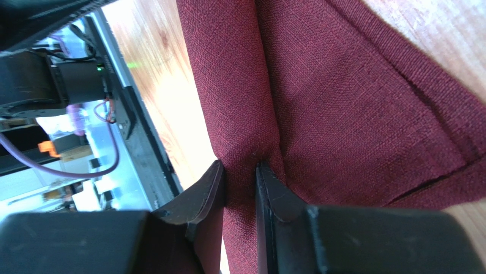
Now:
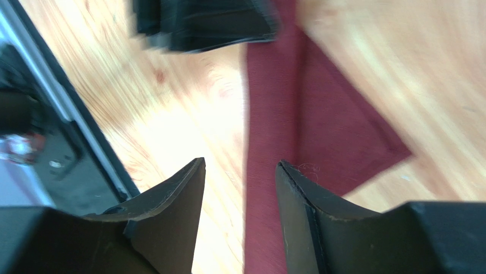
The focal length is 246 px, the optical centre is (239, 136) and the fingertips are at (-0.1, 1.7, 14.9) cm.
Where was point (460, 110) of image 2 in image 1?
out of view
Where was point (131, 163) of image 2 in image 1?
[162, 133]
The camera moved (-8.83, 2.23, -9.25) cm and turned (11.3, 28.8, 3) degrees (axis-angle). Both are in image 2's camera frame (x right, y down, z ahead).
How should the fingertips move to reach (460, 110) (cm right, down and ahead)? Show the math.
Same point in image 1: out of view, so can't triangulate
Depth by eye ~ 17.7 cm
Right of the camera ~ 16.1 cm
Down from the camera ~ -1.9 cm
Offset = (right, down, depth) - fingertips = (16.1, -1.9, 17.7) - (-0.1, 1.7, 14.9) = (16.2, -3.6, 2.8) cm
Between the fingers? no
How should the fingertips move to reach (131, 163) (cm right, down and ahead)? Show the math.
Same point in image 1: (162, 133)
Lens distortion: small
Without the rotation = (162, 133) rotated by (-11.3, -28.8, -3) degrees = (-21, 202)
Disparity in x = -21 - 131 = -152 px
Pixels from centre = -21 - 239 = -260 px
Depth = (focal length * move right - pixels from centre * move ahead) / disparity = (246 * (-8.83) - (-260) * (-9.25)) / (-152) = (-2172.18 - 2405) / (-152) = -4577.18 / (-152) = 30.1 cm
Right of the camera ~ -13.4 cm
Down from the camera ~ 3.3 cm
Offset = (right, down, depth) - fingertips = (-13.4, 3.3, 30.1) - (-0.1, 1.7, 14.9) = (-13.3, 1.6, 15.2) cm
Between the fingers? no
